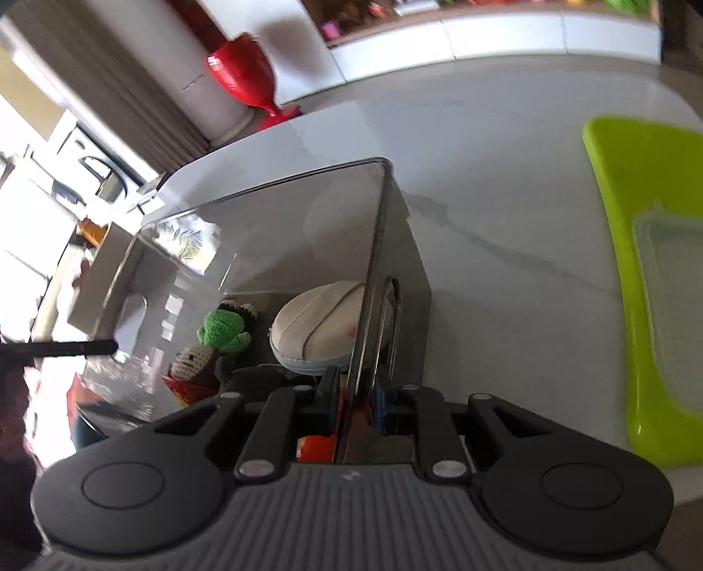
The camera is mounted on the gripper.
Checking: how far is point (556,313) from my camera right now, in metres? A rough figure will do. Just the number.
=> 0.29
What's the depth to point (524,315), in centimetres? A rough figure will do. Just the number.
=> 30
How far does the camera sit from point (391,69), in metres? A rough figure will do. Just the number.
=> 1.39
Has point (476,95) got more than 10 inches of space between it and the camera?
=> Yep
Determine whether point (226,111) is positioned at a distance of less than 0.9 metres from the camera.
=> Nope
